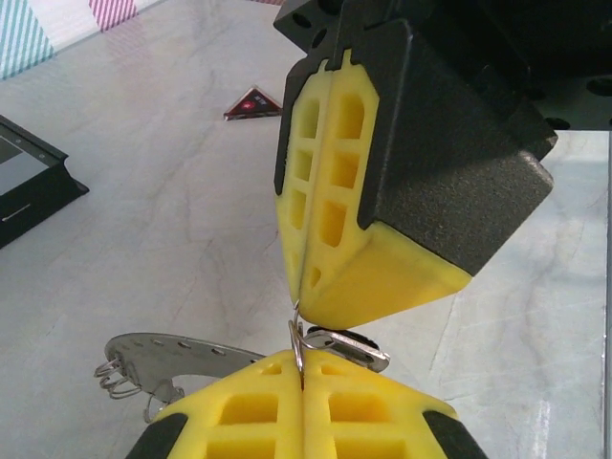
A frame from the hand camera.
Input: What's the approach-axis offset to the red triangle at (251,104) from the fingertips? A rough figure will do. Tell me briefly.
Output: Still 38 cm.
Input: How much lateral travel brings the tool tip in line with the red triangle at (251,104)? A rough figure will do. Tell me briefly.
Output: Should be 6 cm to the left.
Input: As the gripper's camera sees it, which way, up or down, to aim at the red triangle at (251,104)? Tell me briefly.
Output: Shift up, then it points at the red triangle at (251,104).
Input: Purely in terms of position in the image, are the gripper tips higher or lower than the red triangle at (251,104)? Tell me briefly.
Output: In the image, the gripper tips appear lower than the red triangle at (251,104).
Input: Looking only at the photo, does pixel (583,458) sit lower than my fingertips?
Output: Yes.
